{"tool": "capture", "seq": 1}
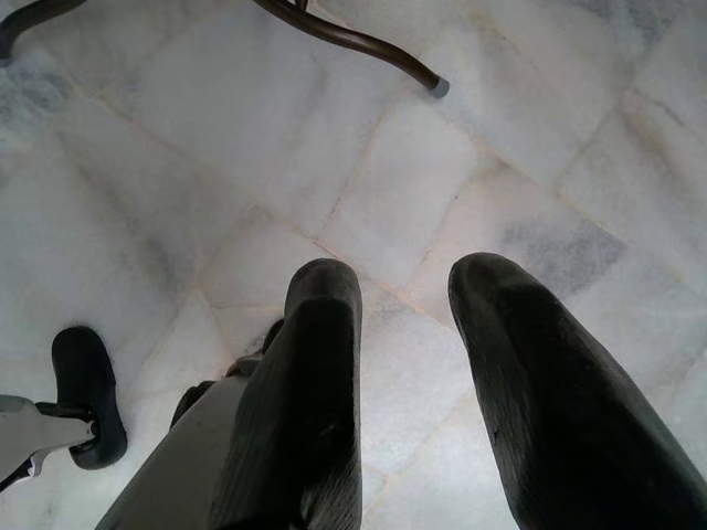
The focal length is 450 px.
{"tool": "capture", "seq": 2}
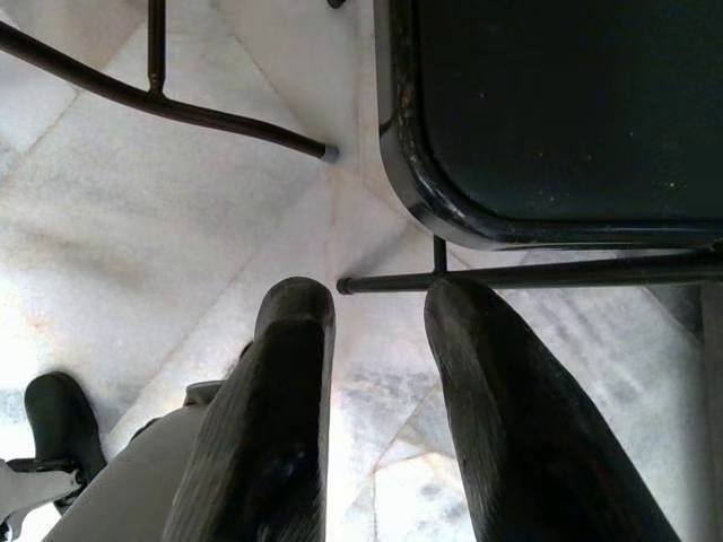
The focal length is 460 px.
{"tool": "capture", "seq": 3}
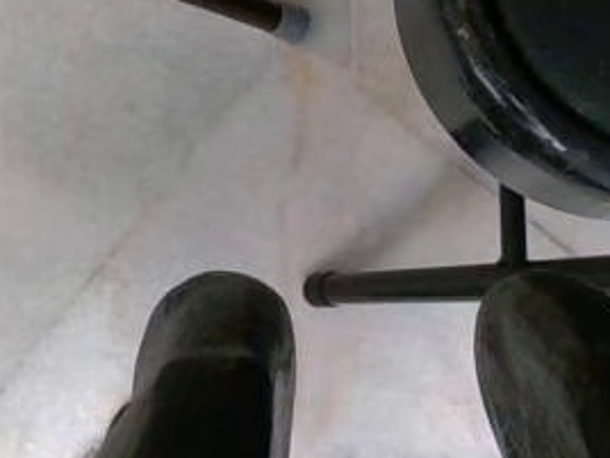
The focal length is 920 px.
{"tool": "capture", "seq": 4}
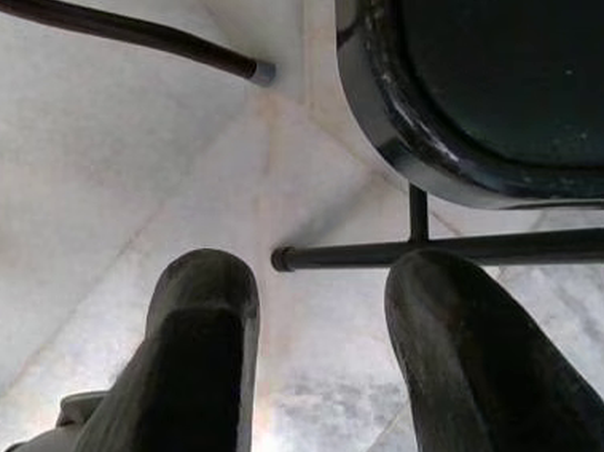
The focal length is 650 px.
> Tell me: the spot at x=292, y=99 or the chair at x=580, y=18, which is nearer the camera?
That would be the chair at x=580, y=18.
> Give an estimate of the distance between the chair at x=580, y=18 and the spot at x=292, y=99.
Close to 397 mm.
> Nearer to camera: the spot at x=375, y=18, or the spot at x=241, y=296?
That would be the spot at x=241, y=296.
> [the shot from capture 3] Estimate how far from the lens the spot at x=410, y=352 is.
Roughly 642 mm.
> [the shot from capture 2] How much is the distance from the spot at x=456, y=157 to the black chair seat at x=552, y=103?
Around 62 mm.
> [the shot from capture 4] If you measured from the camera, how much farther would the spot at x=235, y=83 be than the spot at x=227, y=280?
I'd say 541 mm.
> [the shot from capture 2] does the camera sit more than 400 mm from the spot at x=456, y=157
no
